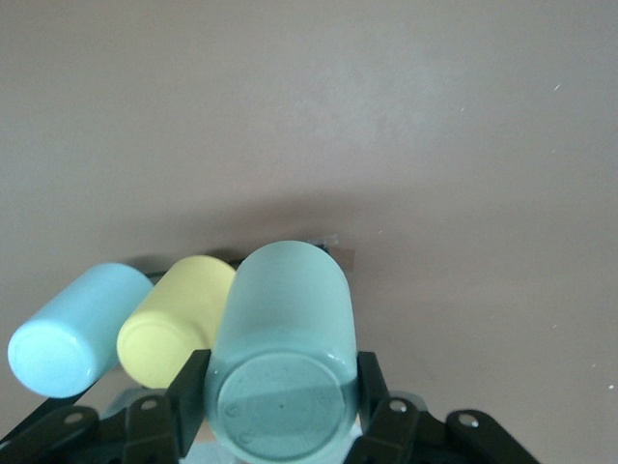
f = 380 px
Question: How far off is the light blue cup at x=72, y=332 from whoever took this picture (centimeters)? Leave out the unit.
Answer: 24.2

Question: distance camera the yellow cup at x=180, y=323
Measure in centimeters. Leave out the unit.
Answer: 23.1

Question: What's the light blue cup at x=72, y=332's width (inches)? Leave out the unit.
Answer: 2.5

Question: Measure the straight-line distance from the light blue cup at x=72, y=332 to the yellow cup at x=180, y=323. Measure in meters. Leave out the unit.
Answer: 0.076

